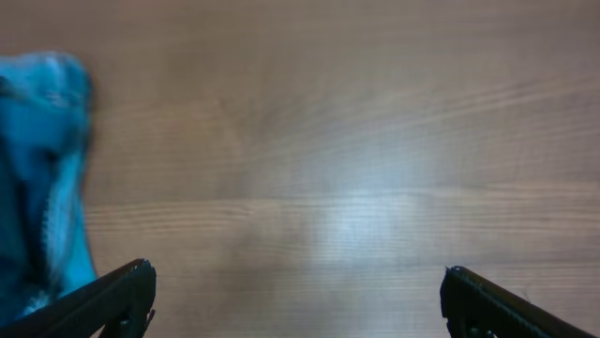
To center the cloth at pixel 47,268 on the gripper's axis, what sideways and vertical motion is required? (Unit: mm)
left 249 millimetres, down 145 millimetres
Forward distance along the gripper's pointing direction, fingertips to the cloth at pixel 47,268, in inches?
6.0 inches
